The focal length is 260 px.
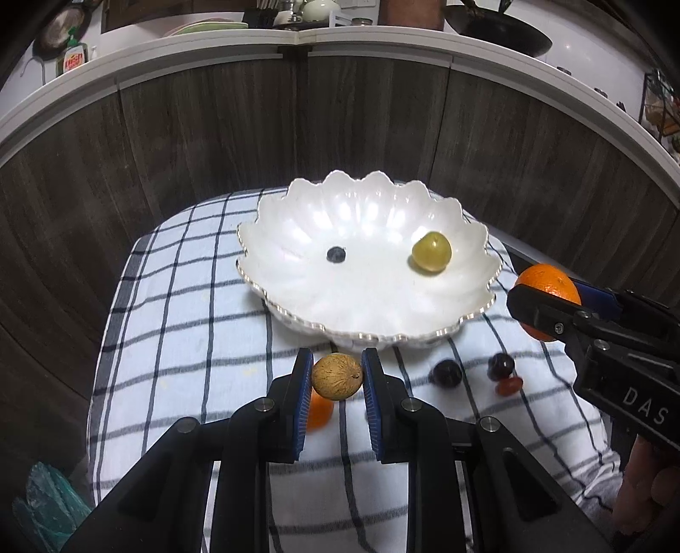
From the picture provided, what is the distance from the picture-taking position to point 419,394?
21.1 centimetres

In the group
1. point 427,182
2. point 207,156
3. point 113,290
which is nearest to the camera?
point 113,290

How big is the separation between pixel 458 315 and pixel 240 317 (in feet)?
0.720

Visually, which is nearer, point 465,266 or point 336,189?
point 465,266

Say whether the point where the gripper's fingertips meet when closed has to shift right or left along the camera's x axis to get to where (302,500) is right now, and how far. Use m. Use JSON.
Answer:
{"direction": "left", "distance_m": 0.025}

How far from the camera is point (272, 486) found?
152 mm

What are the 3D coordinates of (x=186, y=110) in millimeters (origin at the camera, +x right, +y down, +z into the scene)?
(-281, -335, 345)

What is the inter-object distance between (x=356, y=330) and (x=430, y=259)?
0.119 m

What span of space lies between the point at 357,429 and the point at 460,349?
0.132 m

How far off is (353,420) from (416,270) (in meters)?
0.192

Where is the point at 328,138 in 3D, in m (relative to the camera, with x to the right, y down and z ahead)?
(-0.020, -0.380, 0.586)

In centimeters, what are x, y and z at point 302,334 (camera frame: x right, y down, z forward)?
(-3.3, 4.5, 25.3)

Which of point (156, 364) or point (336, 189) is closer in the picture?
point (156, 364)

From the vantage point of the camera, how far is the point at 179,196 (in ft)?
1.443

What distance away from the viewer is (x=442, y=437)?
2.42 inches

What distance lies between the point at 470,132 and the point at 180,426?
572mm

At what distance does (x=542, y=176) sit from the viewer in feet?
1.153

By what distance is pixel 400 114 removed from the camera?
1.479 ft

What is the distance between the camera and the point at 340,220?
35.7 centimetres

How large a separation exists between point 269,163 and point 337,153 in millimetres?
178

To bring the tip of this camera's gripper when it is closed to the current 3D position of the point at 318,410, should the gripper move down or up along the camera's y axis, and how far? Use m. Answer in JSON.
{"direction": "down", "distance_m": 0.053}

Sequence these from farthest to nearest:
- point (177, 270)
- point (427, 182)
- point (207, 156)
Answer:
point (427, 182), point (207, 156), point (177, 270)

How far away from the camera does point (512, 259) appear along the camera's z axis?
1.637ft

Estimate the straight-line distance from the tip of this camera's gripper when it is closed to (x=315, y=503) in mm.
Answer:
125

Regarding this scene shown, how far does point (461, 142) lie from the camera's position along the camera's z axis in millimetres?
419

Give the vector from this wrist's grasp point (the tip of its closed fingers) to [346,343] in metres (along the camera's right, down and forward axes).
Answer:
(0.008, 0.005, 0.059)

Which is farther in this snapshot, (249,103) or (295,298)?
(249,103)
